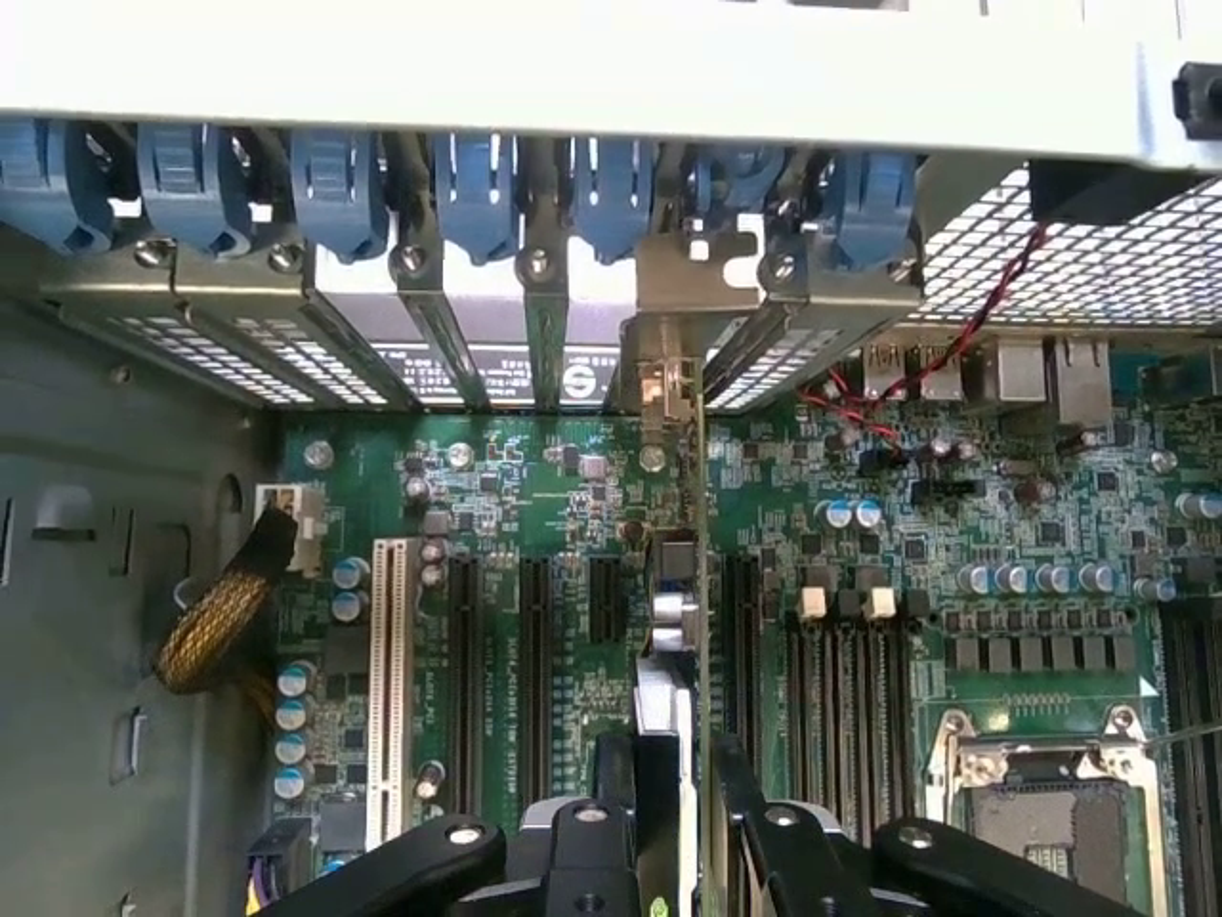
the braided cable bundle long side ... 4.5 centimetres
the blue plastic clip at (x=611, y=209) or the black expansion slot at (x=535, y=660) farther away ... the black expansion slot
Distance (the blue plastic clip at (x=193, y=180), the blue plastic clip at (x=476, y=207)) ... 3.9 centimetres
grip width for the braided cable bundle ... 1.1 centimetres
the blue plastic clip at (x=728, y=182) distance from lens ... 11.7 centimetres
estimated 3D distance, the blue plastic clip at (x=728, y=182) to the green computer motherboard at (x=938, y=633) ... 17.4 centimetres
